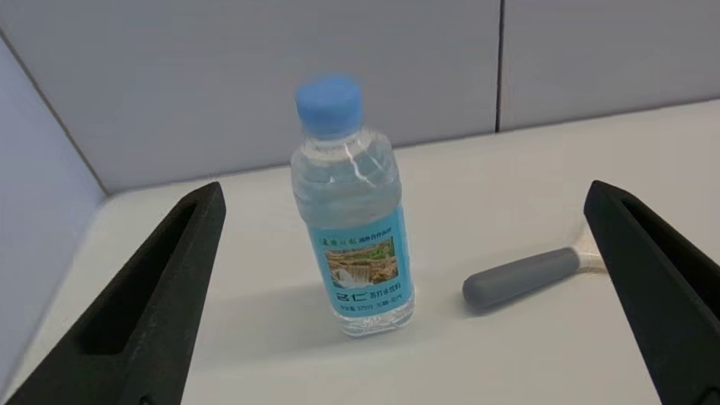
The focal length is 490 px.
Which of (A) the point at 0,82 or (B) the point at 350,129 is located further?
(A) the point at 0,82

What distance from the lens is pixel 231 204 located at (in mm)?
475

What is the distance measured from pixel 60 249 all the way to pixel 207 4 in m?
0.247

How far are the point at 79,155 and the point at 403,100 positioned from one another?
31.6 centimetres

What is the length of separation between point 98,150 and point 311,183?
1.044 feet

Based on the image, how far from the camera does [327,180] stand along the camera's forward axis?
0.256 metres

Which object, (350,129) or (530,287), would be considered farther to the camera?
(530,287)

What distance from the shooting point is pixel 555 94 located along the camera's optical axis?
18.76 inches

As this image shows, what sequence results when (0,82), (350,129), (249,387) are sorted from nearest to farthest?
(350,129) → (249,387) → (0,82)

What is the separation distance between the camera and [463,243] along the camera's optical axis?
39.1cm

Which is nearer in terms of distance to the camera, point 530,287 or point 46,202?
point 530,287

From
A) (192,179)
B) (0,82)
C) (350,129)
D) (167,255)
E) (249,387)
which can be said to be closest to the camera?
(167,255)

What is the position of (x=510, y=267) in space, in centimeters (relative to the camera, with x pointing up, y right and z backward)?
(-4.5, 10.4, -33.8)

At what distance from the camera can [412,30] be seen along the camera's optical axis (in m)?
0.425

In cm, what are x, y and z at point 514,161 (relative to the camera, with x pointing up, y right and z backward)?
(3.8, 14.5, -46.0)

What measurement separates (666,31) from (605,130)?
9.9cm

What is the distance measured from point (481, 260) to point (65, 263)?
360 millimetres

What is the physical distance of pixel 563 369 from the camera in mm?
298

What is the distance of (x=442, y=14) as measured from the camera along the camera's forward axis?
0.418 m

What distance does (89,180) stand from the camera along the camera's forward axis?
49.3cm

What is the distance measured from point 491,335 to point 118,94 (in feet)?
1.229

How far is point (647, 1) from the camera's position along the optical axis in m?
0.422

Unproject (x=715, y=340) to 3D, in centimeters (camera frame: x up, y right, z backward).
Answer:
(-2.2, 5.6, -7.4)
